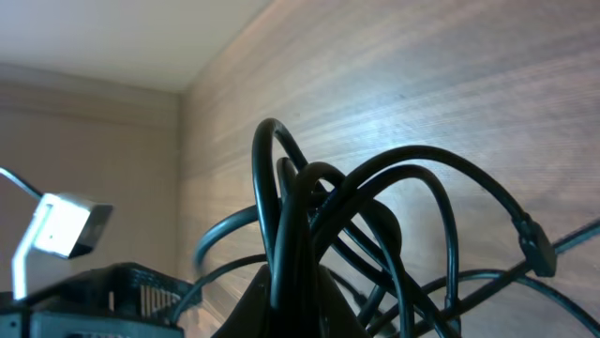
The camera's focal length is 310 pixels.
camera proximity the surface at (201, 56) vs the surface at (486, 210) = the surface at (486, 210)
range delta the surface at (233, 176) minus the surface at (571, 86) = 411 mm
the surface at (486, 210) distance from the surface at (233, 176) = 460 mm
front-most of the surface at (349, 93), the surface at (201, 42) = the surface at (349, 93)
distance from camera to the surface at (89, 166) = 804 mm
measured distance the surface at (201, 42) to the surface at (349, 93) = 443 mm
